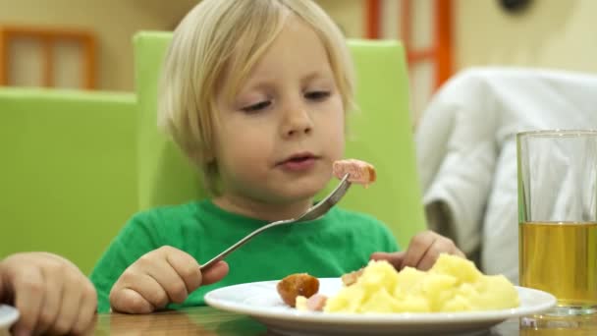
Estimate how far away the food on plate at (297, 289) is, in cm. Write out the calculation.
Edges: (282, 299), (316, 278)
Actual size ≈ 2.8 cm
Size in pixels = √((316 - 282)² + (299 - 278)²) = 40 px
Focal length ≈ 1480 px
Distance from the camera = focal length · actual size / size in pixels = 1480 · 2.8 / 40 = 103.6 cm
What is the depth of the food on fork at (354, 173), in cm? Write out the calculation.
Edges: (332, 165), (376, 176)
Actual size ≈ 3.6 cm
Size in pixels = √((376 - 332)² + (176 - 165)²) = 45 px
Distance from the camera = focal length · actual size / size in pixels = 1480 · 3.6 / 45 = 118.4 cm
